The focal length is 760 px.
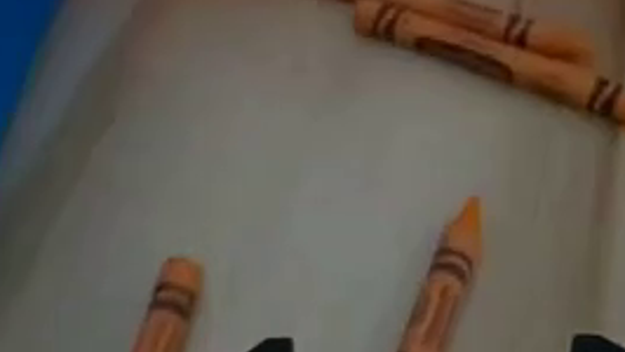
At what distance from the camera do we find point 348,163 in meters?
0.185

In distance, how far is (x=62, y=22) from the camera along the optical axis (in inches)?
8.77

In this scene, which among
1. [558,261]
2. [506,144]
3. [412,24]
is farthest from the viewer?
[412,24]

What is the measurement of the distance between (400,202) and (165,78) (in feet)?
0.240

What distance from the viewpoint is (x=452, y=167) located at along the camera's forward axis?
0.182m

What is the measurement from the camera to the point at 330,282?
16.3cm

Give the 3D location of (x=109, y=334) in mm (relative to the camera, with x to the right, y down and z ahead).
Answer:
(-42, 33, 158)

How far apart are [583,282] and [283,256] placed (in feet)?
0.215

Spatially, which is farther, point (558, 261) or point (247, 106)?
point (247, 106)

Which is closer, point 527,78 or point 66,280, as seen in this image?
point 66,280

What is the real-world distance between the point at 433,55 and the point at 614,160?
5.6 cm

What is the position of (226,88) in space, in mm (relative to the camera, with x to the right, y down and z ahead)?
(-22, -23, 203)

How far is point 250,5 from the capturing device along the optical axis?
0.734 ft

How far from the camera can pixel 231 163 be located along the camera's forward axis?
7.34 inches

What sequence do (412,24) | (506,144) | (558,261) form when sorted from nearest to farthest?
1. (558,261)
2. (506,144)
3. (412,24)

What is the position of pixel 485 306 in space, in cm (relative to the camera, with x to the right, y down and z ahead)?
(3.7, 2.7, 15.7)

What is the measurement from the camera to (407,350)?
0.481 ft

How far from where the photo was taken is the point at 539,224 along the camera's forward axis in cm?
17.0

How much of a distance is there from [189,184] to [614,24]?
125 mm

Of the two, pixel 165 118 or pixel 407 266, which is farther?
pixel 165 118

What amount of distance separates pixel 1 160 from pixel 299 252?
3.09 inches

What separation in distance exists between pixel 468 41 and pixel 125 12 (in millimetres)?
97

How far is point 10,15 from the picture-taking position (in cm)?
18.9
